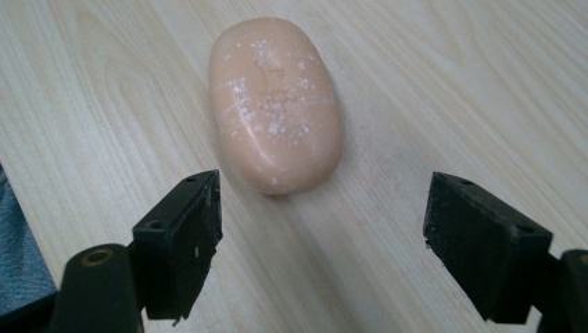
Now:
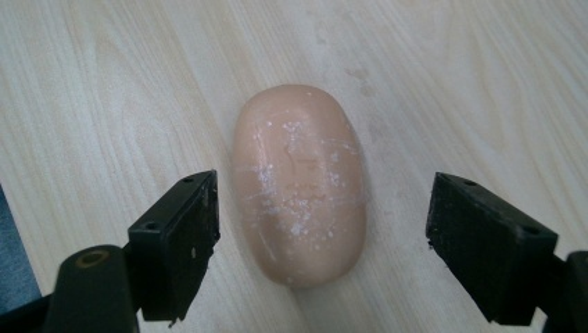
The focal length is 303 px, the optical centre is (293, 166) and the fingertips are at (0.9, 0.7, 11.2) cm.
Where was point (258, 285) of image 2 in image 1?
[250, 209]
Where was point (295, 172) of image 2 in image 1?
[266, 80]
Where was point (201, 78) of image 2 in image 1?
[176, 33]
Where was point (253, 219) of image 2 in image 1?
[232, 128]
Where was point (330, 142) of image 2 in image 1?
[296, 53]
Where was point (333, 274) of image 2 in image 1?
[315, 169]
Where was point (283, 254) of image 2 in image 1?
[264, 154]
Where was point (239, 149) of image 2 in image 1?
[213, 71]
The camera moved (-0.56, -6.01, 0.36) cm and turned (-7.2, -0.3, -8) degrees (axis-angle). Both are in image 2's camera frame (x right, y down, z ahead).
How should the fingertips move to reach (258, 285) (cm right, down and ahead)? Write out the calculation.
Same point in image 1: (250, 209)
Lens distortion: small
With the camera's turn undone = (250, 209) rotated by (7.2, 0.3, 8) degrees = (249, 165)
Disparity in y = 165 - 285 = -120 px
Pixels from centre = 165 - 166 = -1 px
Depth = (focal length * move down - pixels from centre * move ahead) / disparity = (303 * (-6.01) - (-1) * 0.36) / (-120) = (-1821.03 - (-0.36)) / (-120) = -1820.67 / (-120) = 15.2 cm
Right of the camera = (x - centre x) * depth / focal length = (258 - 293) * 15.2 / 303 = -1.8 cm
Down from the camera = (y - centre y) * depth / focal length = (285 - 166) * 15.2 / 303 = 6.0 cm
Offset = (right, down, depth) - fingertips = (-1.8, 6.0, 15.2) - (0.9, 0.7, 11.2) = (-2.7, 5.3, 4.0) cm
If I closed now, would that point be between the fingertips? no
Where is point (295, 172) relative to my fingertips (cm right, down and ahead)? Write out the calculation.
Same point in image 1: (266, 80)
Lens distortion: small
With the camera's turn undone = (266, 80) rotated by (7.2, 0.3, 8) degrees = (282, 34)
Disparity in y = 34 - 172 = -138 px
Pixels from centre = 34 - 166 = -132 px
Depth = (focal length * move down - pixels from centre * move ahead) / disparity = (303 * (-6.01) - (-132) * 0.36) / (-138) = (-1821.03 - (-47.52)) / (-138) = -1773.51 / (-138) = 12.9 cm
Right of the camera = (x - centre x) * depth / focal length = (295 - 293) * 12.9 / 303 = 0.1 cm
Down from the camera = (y - centre y) * depth / focal length = (172 - 166) * 12.9 / 303 = 0.3 cm
Offset = (right, down, depth) - fingertips = (0.1, 0.3, 12.9) - (0.9, 0.7, 11.2) = (-0.8, -0.4, 1.7) cm
If I closed now, would that point be between the fingertips? no
